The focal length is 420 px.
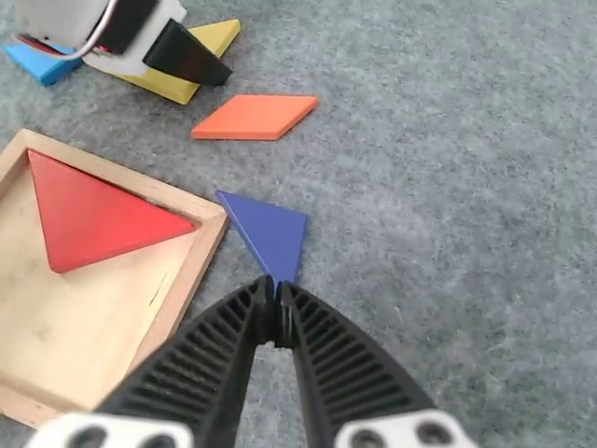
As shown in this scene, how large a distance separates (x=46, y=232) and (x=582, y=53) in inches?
13.48

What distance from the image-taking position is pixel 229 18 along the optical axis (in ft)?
0.910

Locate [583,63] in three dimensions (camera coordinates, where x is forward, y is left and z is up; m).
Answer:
(0.279, -0.190, 0.104)

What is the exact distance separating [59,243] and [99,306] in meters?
0.037

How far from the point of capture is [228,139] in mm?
244

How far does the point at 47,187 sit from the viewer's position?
21.7 centimetres

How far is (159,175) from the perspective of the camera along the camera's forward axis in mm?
234

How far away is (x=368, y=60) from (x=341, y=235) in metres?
0.121

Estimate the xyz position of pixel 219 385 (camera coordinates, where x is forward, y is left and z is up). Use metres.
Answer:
(0.088, 0.015, -0.034)

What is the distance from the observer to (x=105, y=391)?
0.193 metres

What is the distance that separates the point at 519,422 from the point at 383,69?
0.209 metres

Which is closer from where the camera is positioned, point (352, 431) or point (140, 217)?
point (352, 431)

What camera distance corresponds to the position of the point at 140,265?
0.213 meters

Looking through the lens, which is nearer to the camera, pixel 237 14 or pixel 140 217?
pixel 140 217

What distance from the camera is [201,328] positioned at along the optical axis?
10.6cm

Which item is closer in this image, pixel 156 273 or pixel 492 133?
pixel 156 273

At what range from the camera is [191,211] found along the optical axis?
0.222m

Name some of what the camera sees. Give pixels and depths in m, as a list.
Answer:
- purple triangle [269, 234]: 0.215 m
